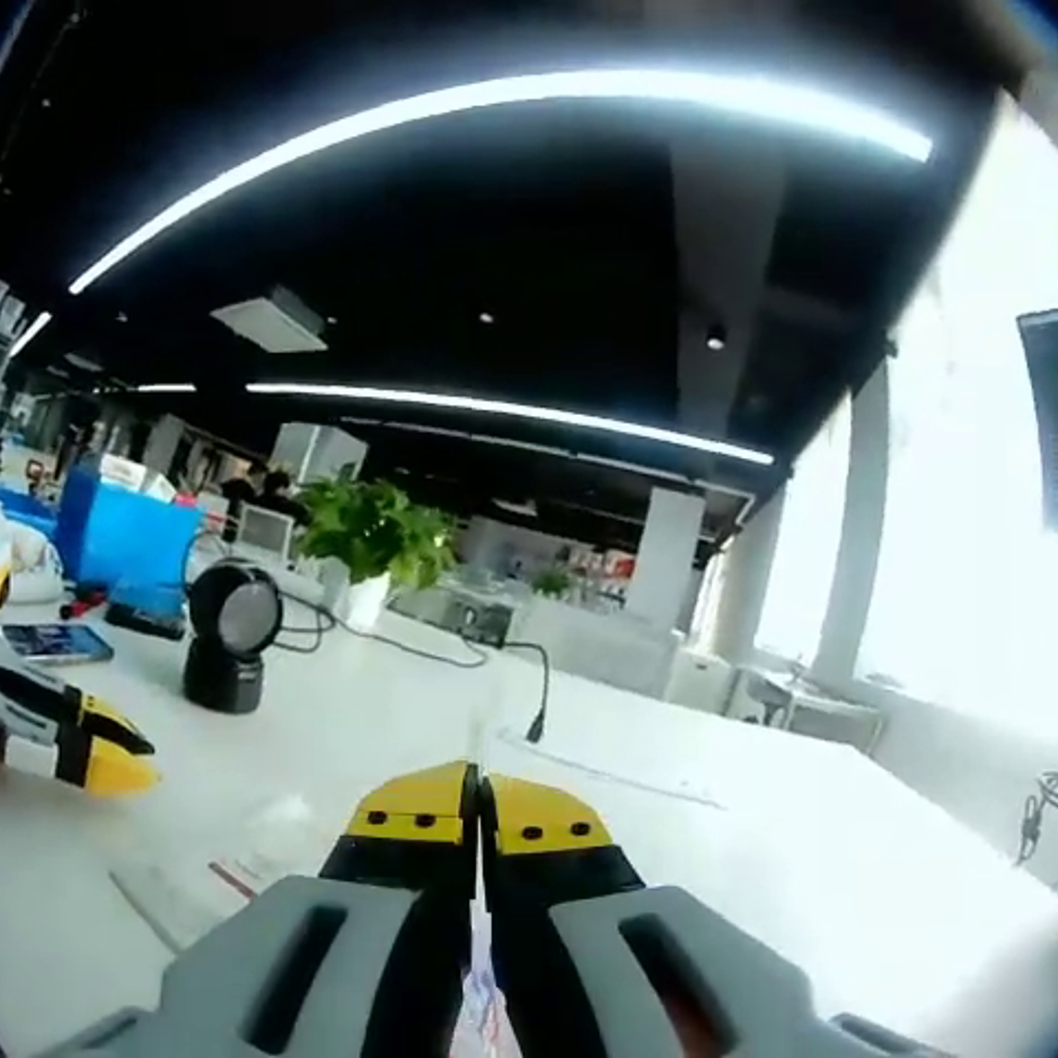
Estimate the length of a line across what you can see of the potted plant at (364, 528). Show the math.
True size ≈ 26.8 cm
Edge pixels: (329, 478), (404, 585)
Size in pixels = √((404 - 329)² + (585 - 478)²) = 131 px
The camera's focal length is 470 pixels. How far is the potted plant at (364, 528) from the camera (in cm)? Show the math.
Distance = focal length × true size / size in pixels = 470 × 26.8 / 131 = 96.2 cm
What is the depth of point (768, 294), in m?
1.97
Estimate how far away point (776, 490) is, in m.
4.08
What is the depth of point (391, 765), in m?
0.37
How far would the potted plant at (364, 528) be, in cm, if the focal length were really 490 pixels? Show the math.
Distance = focal length × true size / size in pixels = 490 × 26.8 / 131 = 100.2 cm
